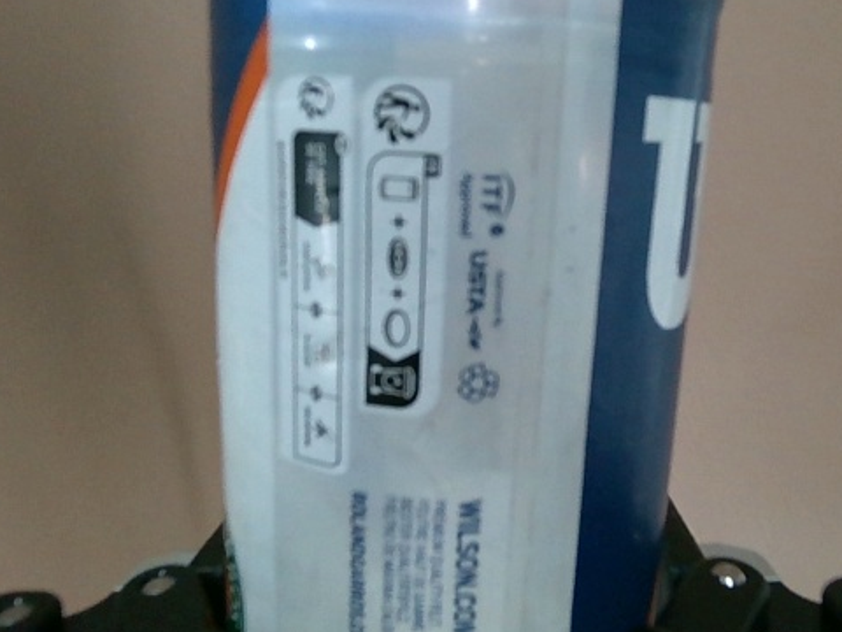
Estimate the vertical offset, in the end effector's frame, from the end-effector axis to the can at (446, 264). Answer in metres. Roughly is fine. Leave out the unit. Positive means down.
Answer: -0.07
